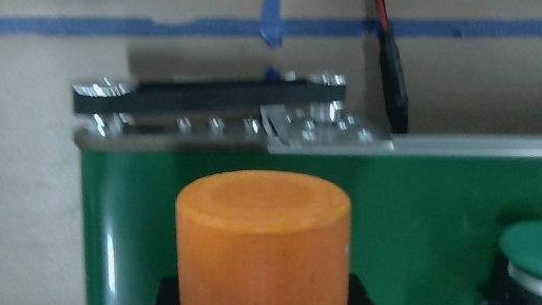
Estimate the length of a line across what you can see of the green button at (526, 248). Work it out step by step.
True span ≈ 2.1 cm
Endpoints: (526, 222), (526, 271)
Span in the image = 271 - 222 = 49 px
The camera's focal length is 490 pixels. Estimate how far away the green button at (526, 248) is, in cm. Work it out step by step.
Distance = focal length * true span / span in the image = 490 * 2.1 / 49 = 21.0 cm
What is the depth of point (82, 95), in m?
0.201
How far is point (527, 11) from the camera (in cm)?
26.4
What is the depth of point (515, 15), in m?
0.264
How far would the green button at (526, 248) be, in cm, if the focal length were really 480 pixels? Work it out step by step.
Distance = focal length * true span / span in the image = 480 * 2.1 / 49 = 20.6 cm
